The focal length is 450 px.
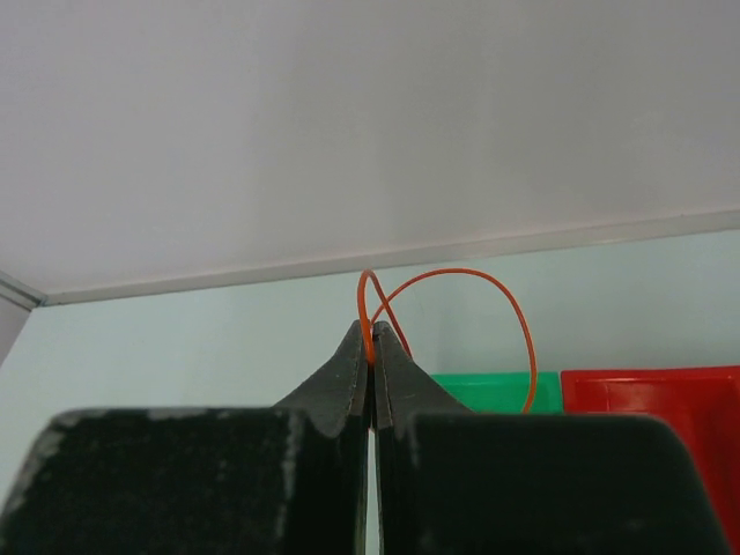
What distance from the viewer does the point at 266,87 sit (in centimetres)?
39.1

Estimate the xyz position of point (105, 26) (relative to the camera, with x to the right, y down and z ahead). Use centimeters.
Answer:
(-21.6, -20.4, 35.8)

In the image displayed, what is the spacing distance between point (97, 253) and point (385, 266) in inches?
16.74

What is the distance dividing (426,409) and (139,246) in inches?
25.24

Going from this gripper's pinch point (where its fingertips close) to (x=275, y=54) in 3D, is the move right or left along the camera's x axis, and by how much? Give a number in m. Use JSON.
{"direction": "left", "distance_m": 0.080}

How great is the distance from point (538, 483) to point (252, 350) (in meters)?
0.558

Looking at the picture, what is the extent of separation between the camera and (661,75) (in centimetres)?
34.8

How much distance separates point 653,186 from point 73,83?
557 mm

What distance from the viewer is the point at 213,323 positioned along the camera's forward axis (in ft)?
1.992

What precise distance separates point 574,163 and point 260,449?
18.10 inches

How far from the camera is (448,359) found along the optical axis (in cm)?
46.8

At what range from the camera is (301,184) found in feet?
1.598

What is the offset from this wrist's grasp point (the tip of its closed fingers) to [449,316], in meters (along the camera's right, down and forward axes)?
(0.082, 0.022, 0.344)

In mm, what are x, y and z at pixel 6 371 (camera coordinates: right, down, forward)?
(-579, 143, 702)

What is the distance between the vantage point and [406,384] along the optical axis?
0.092 m

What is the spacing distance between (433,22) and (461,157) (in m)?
0.134

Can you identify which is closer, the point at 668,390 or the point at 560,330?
the point at 668,390

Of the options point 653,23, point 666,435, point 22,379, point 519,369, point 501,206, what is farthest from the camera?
point 22,379

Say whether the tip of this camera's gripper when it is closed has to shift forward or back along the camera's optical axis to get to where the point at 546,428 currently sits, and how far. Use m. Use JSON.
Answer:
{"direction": "back", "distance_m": 0.116}

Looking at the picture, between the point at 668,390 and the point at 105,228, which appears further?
the point at 105,228

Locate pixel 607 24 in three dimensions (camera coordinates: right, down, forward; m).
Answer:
(0.167, -0.183, 0.320)

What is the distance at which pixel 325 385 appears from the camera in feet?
0.299

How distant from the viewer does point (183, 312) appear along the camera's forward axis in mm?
639

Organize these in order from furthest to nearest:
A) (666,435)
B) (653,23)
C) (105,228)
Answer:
(105,228)
(653,23)
(666,435)

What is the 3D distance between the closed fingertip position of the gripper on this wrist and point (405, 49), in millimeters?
282

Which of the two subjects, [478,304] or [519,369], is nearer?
[519,369]

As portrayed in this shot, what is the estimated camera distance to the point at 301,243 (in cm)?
57.7
